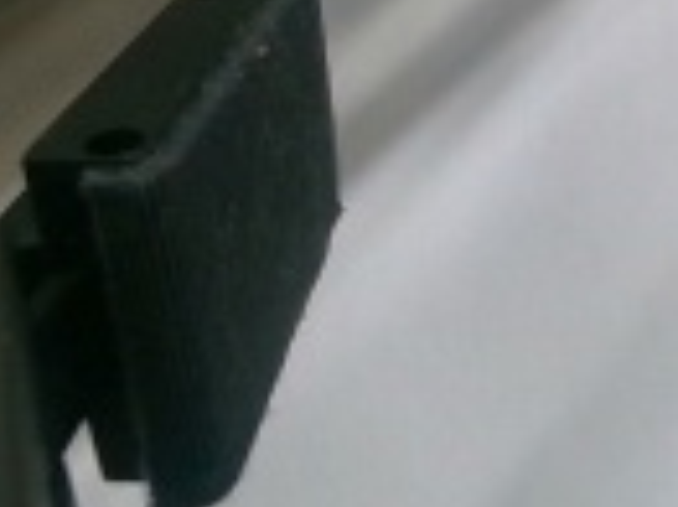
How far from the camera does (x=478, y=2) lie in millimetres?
213

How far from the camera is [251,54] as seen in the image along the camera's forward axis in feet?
0.31

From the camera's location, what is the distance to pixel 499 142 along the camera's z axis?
198 mm

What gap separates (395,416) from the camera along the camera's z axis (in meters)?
0.18

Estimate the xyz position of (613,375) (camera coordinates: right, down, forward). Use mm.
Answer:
(43, 20, 176)

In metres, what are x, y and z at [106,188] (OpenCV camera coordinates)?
(-0.015, -0.004, 0.079)

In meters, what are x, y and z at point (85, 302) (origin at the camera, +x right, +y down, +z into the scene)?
(-0.017, 0.003, 0.084)

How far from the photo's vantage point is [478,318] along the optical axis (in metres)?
0.18

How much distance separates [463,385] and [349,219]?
35 millimetres

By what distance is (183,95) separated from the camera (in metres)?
0.09

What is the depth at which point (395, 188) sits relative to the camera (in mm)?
197

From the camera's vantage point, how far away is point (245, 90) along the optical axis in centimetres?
9.3

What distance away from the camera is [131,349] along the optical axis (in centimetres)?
8.6
